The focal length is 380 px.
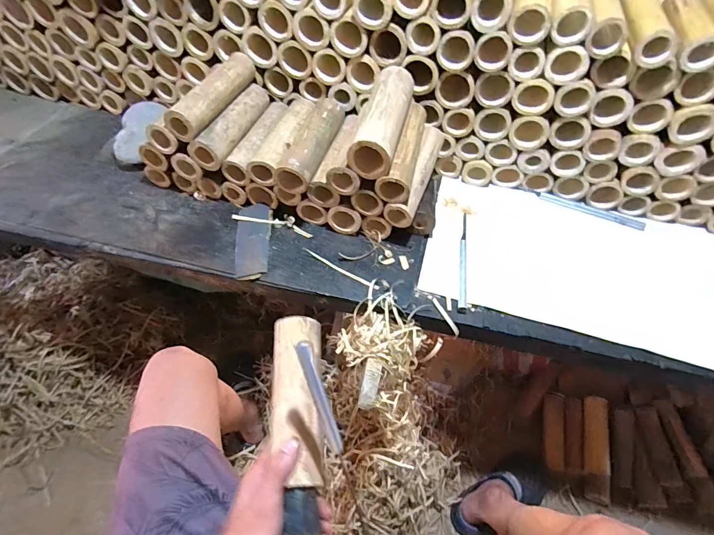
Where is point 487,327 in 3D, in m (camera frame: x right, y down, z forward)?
(0.179, 0.082, 0.525)

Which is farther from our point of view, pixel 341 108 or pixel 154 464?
pixel 341 108

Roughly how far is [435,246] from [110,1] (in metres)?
0.648

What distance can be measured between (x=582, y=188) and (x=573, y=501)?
74.5cm

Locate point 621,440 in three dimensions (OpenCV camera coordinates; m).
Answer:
(0.672, 0.440, 0.972)

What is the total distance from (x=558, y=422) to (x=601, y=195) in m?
0.640

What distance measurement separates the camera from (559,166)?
63.7 cm

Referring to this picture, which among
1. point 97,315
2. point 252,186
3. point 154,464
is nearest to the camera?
point 154,464

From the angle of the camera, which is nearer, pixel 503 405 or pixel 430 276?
pixel 430 276

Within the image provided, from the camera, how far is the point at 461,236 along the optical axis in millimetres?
620

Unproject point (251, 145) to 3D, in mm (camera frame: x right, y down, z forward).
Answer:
(-168, -193, 608)

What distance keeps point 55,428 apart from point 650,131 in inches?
53.89

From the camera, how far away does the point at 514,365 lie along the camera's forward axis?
41.14 inches

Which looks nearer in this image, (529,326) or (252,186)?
(529,326)

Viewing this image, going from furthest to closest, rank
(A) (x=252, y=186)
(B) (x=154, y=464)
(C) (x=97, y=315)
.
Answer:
(C) (x=97, y=315)
(A) (x=252, y=186)
(B) (x=154, y=464)

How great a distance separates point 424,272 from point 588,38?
37.2cm

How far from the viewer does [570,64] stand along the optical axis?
52.2cm

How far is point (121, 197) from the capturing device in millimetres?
641

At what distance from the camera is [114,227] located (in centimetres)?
61.0

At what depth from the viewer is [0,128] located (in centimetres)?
73.7

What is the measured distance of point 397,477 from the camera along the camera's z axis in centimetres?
73.4

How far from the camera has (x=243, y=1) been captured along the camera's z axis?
55.8 cm

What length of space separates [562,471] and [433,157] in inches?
33.51
